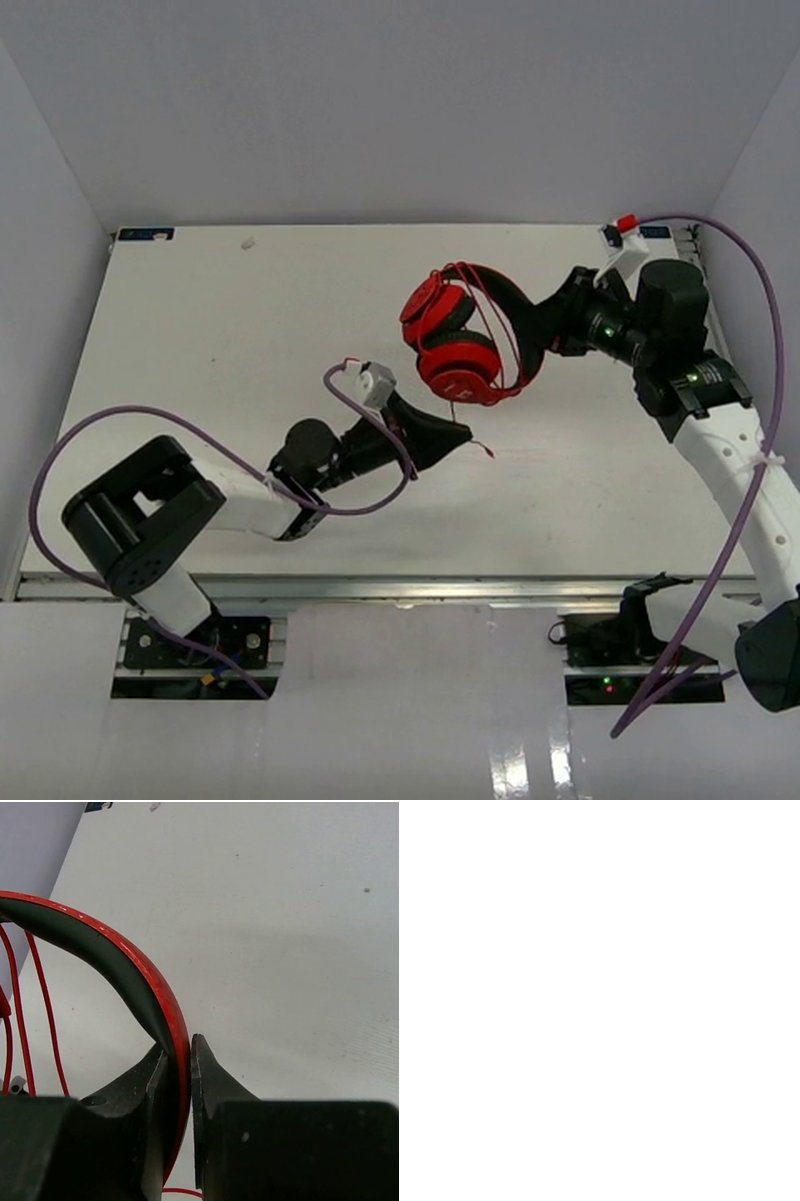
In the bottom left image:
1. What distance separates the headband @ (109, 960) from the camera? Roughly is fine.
About 12 cm.
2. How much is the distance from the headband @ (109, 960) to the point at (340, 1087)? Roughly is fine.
About 31 cm.
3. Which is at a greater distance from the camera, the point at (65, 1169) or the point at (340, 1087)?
The point at (340, 1087).
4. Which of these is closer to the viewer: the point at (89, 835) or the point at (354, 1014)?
The point at (354, 1014).
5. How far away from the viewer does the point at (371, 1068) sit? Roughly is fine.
About 34 cm.
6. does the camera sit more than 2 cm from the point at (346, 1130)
Yes.
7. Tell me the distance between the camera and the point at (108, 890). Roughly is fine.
About 67 cm.
